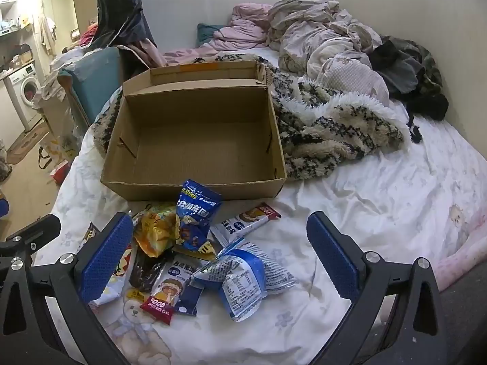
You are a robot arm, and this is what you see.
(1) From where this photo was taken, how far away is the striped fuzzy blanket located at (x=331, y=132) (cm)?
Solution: ~37.2 cm.
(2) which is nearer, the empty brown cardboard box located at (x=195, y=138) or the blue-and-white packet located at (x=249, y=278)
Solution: The blue-and-white packet.
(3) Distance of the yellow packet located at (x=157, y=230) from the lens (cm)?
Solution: ~26.0 cm.
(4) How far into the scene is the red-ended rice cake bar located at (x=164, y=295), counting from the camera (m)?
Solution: ~0.213 m.
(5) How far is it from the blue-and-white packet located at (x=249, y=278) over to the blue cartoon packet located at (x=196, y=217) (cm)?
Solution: ~9.2 cm.
